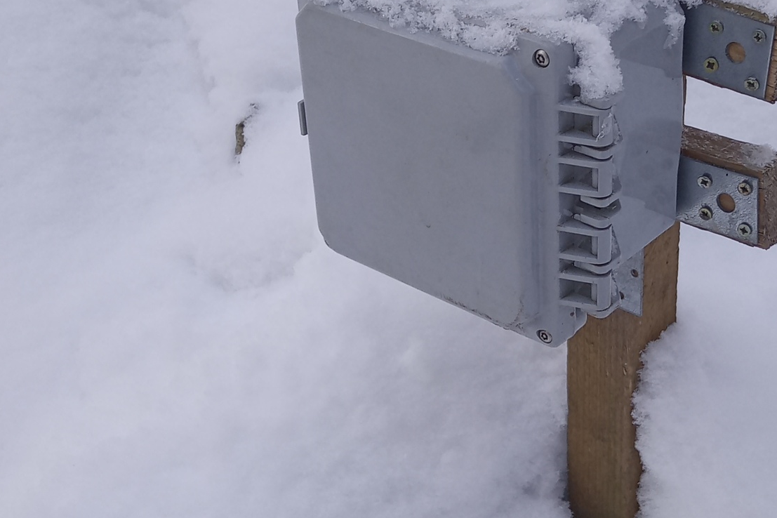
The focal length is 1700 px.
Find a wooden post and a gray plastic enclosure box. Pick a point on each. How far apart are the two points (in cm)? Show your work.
Wooden post: at (659, 299), depth ≈ 188.9 cm
Gray plastic enclosure box: at (490, 163), depth ≈ 152.4 cm
Offset in the image plane ≈ 22.7 cm
Depth offset = 188.9 - 152.4 = 36.5 cm
Straight-line distance = √(offset in the image plane² + depth offset²) = √(22.7² + 36.5²) = 43.0 cm
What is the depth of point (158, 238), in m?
2.386
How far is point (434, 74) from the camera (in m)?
1.517
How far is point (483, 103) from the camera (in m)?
1.498
